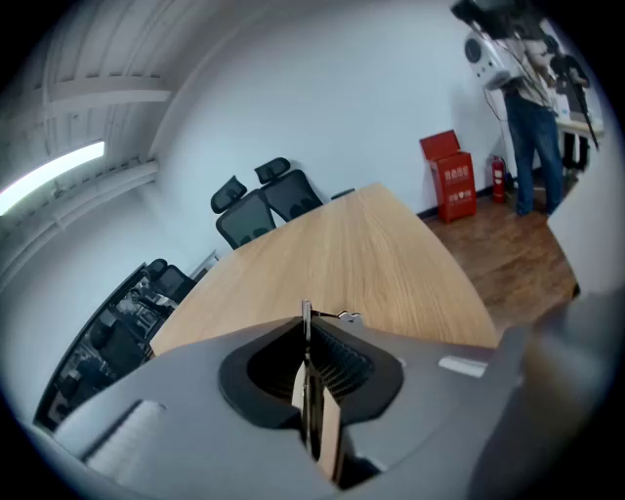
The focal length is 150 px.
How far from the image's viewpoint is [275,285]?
0.948 feet

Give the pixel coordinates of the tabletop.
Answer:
(371,255)

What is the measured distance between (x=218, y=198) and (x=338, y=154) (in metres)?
0.98

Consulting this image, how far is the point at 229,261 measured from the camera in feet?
2.42

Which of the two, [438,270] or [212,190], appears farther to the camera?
[212,190]

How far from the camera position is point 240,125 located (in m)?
1.00

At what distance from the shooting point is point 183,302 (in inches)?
24.47

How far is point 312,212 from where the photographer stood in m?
0.66

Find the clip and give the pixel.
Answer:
(305, 315)

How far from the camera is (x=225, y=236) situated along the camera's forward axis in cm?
99.5

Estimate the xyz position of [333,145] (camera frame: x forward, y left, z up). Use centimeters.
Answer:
(104.2, -18.0, 82.6)

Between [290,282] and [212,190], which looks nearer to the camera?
[290,282]

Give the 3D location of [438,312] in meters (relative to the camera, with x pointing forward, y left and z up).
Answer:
(0.108, -0.122, -0.061)

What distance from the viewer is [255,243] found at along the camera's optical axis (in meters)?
0.73

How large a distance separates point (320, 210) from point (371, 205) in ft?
0.84

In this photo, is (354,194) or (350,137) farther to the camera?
(350,137)

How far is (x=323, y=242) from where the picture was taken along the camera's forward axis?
0.34m

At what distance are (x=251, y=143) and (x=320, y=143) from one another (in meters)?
0.62

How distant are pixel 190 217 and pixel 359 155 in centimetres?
212.2
